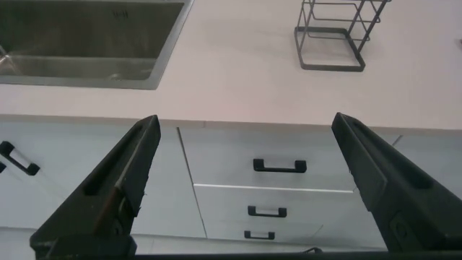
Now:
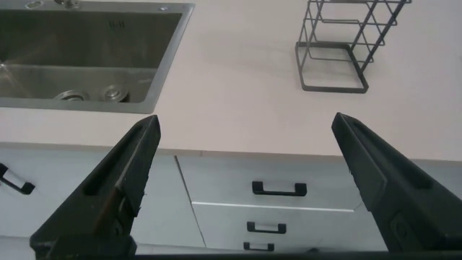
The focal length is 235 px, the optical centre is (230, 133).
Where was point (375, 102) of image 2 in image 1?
[372, 79]
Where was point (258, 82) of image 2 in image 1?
[258, 62]
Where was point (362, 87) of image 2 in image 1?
[358, 65]
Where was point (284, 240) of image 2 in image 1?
[284, 229]
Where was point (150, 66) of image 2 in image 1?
[151, 56]
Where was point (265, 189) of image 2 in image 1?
[266, 166]
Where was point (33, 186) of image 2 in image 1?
[38, 168]
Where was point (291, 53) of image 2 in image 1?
[290, 37]
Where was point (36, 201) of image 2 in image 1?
[40, 185]
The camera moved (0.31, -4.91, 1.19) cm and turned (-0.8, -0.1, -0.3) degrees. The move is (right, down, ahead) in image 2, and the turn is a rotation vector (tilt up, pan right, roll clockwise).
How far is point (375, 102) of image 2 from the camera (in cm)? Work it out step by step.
Same point in image 1: (372, 79)
Lens distortion: small
With the camera's turn undone = (372, 79) rotated by (0.8, 0.1, 0.3) degrees = (373, 76)
Shift in y = 76 - 102 = -26 px
Pixels from centre = 76 - 133 = -57 px
Depth = (focal length * move down - pixels from centre * move ahead) / shift = (235 * (-4.91) - (-57) * 1.19) / (-26) = (-1153.85 - (-67.83)) / (-26) = -1086.02 / (-26) = 41.8 cm
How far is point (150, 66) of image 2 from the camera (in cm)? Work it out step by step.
Same point in image 1: (151, 56)
Lens distortion: small
With the camera's turn undone = (151, 56) rotated by (0.8, 0.1, 0.3) degrees = (152, 52)
Shift in y = 52 - 66 = -14 px
Pixels from centre = 52 - 133 = -81 px
Depth = (focal length * move down - pixels from centre * move ahead) / shift = (235 * (-4.91) - (-81) * 1.19) / (-14) = (-1153.85 - (-96.39)) / (-14) = -1057.46 / (-14) = 75.5 cm
